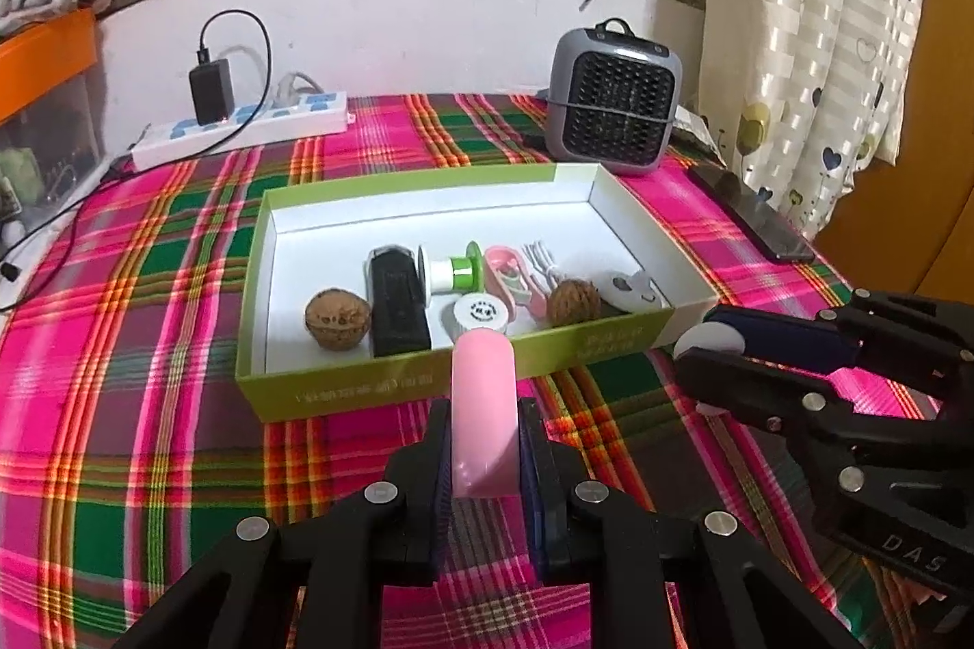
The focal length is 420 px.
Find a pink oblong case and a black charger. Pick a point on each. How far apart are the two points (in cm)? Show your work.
Pink oblong case: at (483, 407), depth ~ 10.7 cm
Black charger: at (210, 91), depth ~ 33.3 cm
Difference across the image ~ 37.9 cm
Depth difference = 33.3 - 10.7 = 22.6 cm
Straight-line distance = sqrt(difference across the image**2 + depth difference**2) = sqrt(37.9**2 + 22.6**2) = 44.1 cm
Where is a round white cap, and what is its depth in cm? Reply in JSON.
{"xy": [481, 312], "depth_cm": 20.2}
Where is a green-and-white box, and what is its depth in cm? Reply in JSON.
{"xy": [346, 383], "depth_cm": 16.1}
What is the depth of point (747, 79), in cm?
38.9
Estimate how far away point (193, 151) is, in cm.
34.7
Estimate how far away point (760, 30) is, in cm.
33.6
